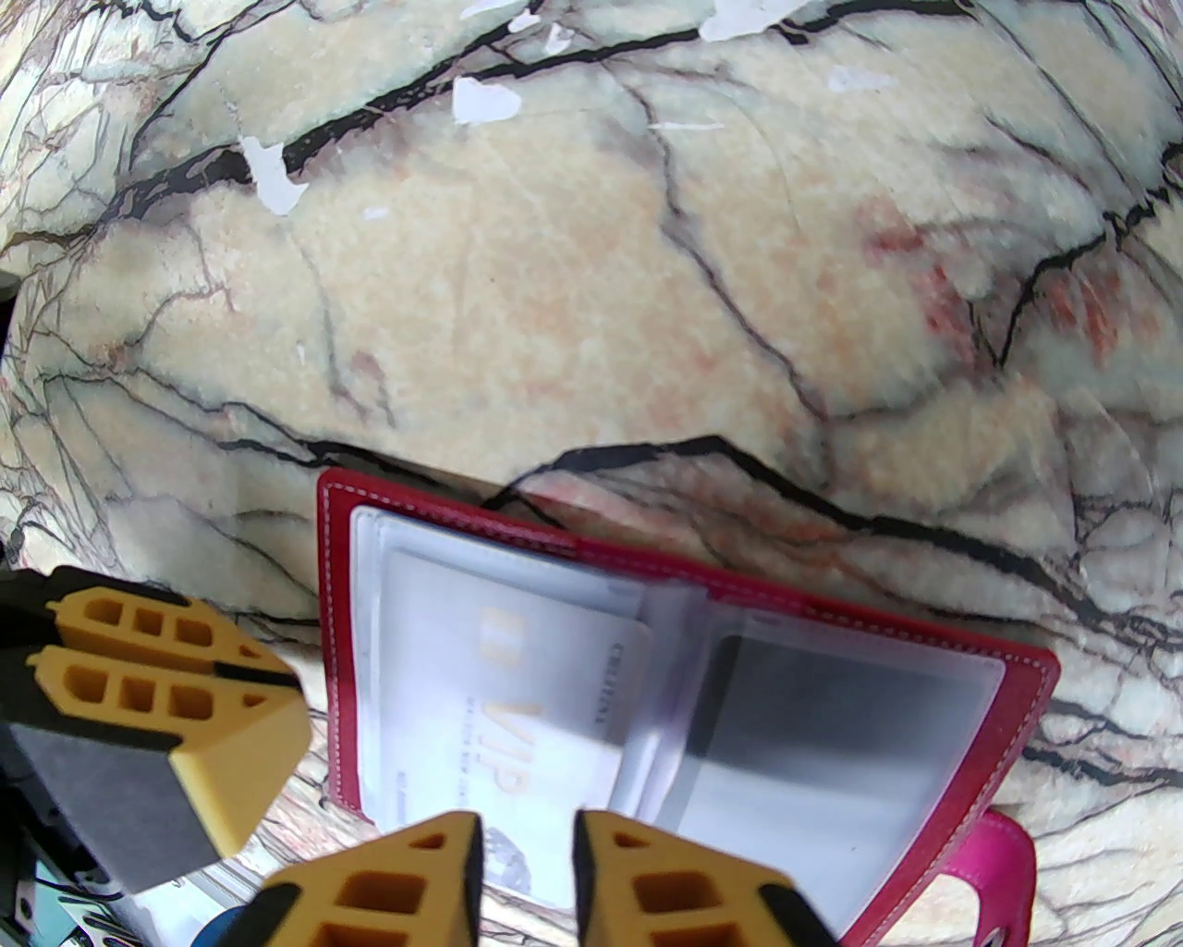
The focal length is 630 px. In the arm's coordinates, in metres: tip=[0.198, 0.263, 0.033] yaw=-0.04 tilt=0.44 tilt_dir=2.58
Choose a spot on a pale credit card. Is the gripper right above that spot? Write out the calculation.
Pale credit card: at (511, 692)
Going straight down, the gripper lands at: (593, 708)
Offset right in the picture: about -0.017 m
Offset up in the picture: about -0.001 m
Picture right, in the arm's axes = (cos(yaw), sin(yaw)) = (cos(-0.04), sin(-0.04)) = (0.999, -0.040)
Picture up, in the arm's axes = (-sin(yaw), cos(yaw)) = (0.040, 0.999)
Move = offset right * picture right + offset up * picture up = -0.017 * (0.999, -0.040) + (-0.001) * (0.040, 0.999) = (-0.017, 0.000) m
Target = tip + move = (0.198, 0.263) + (-0.017, 0.000) = (0.181, 0.263) m
Distance to move = sqrt((-0.017)^2 + 0.000^2) = 0.017 m
Lined up (within 0.02 m)? 0.017 < 0.02, so yes
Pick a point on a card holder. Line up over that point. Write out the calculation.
Card holder: at (835, 744)
Going straight down, the gripper lands at: (593, 708)
Offset right in the picture: about 0.047 m
Offset up in the picture: about -0.001 m
Picture right, in the arm's axes = (cos(yaw), sin(yaw)) = (cos(-0.04), sin(-0.04)) = (0.999, -0.040)
Picture up, in the arm's axes = (-sin(yaw), cos(yaw)) = (0.040, 0.999)
Move = offset right * picture right + offset up * picture up = 0.047 * (0.999, -0.040) + (-0.001) * (0.040, 0.999) = (0.047, -0.003) m
Target = tip + move = (0.198, 0.263) + (0.047, -0.003) = (0.245, 0.260) m
Distance to move = sqrt(0.047^2 + (-0.003)^2) = 0.047 m
Lined up to begin with (within 0.02 m)? 0.047 >= 0.02, so no
